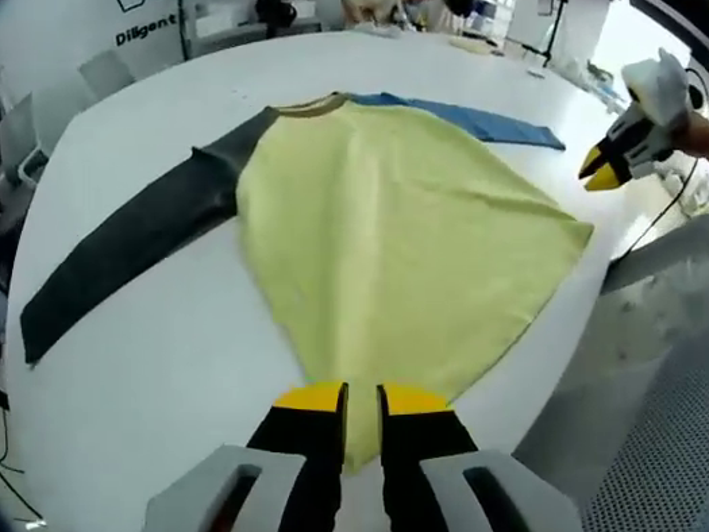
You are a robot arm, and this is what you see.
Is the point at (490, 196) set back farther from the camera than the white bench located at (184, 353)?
yes

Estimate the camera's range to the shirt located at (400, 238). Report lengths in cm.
24.5 centimetres

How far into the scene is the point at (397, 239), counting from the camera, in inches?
9.6 inches

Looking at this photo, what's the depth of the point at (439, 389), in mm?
174 millimetres

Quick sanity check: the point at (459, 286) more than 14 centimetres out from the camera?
yes

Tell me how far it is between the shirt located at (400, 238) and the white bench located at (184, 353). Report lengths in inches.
7.8 inches

